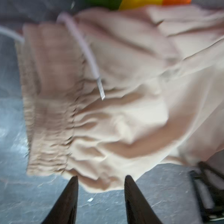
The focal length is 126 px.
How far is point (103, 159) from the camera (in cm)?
17.0
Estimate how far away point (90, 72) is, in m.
0.135
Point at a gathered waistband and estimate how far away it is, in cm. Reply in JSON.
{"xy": [47, 116], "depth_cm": 13.0}
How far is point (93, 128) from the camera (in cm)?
15.0
